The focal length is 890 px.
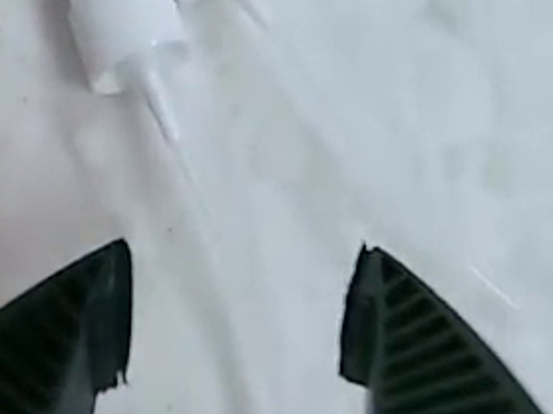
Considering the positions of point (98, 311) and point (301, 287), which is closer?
point (98, 311)

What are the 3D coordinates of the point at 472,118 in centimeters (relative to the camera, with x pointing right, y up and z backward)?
(4.5, 2.1, -21.2)

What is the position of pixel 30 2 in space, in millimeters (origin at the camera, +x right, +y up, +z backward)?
(-58, 48, -205)

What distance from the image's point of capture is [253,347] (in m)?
0.198

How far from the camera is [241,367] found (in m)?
0.198

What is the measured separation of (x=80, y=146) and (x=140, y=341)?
46mm

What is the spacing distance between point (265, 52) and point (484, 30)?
5.2 centimetres

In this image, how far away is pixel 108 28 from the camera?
19.5 centimetres

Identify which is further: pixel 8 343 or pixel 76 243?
pixel 76 243

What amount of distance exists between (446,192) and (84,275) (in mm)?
106

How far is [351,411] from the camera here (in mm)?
198

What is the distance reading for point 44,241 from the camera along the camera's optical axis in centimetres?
19.9

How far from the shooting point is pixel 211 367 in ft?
0.649

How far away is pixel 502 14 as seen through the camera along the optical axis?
218 millimetres

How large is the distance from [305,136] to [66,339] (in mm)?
105

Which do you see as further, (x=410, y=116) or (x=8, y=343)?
(x=410, y=116)

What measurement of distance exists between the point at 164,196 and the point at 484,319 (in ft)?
0.249

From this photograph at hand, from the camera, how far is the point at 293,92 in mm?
208

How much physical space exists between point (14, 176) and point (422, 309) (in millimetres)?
112

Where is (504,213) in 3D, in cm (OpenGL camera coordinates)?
(5.1, -0.1, -20.8)

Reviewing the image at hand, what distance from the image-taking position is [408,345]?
11.7 centimetres
